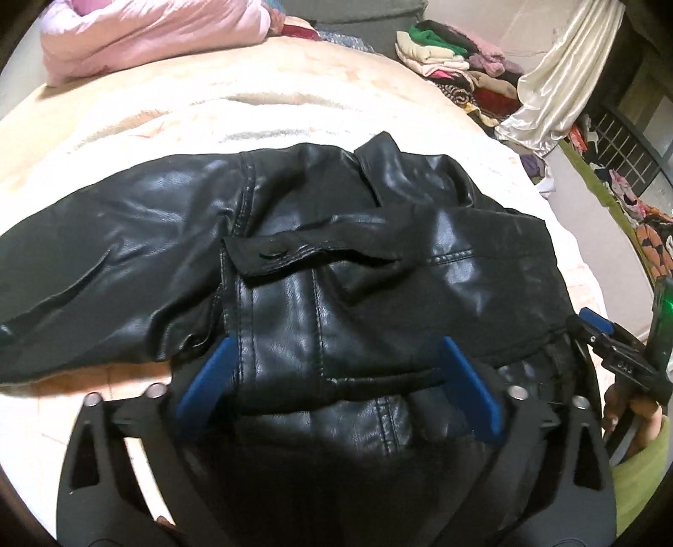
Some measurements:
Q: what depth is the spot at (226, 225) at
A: 161 millimeters
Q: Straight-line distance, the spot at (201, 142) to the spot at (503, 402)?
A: 338 millimeters
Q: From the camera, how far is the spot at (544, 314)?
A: 206 millimeters
